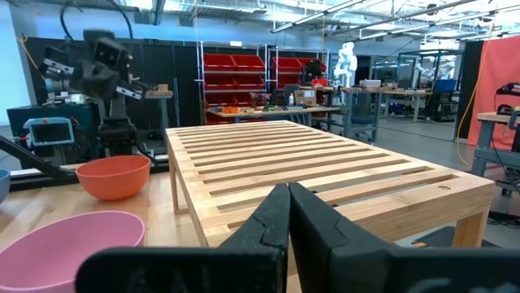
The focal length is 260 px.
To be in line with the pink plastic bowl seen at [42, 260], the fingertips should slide 0.29 m left.
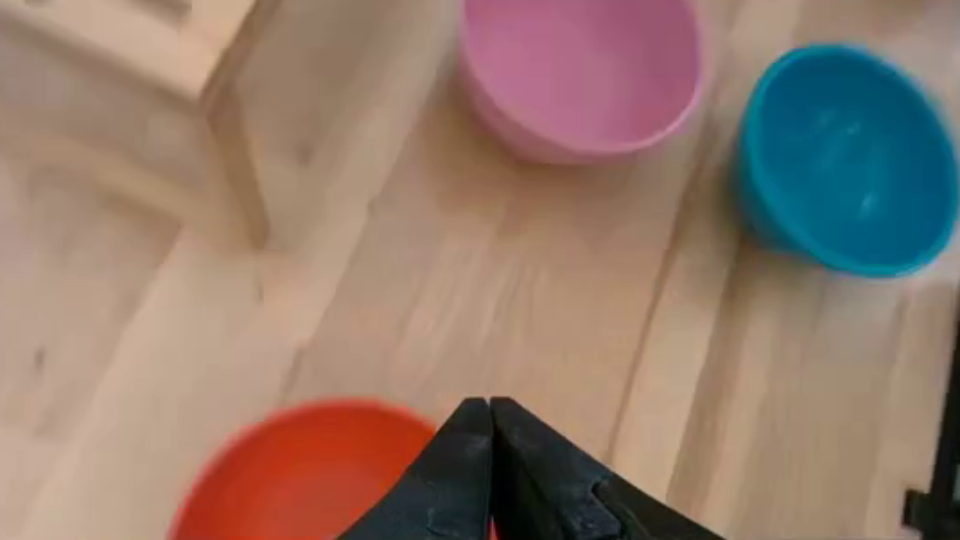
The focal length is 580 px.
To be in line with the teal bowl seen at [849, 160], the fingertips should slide 0.27 m right.
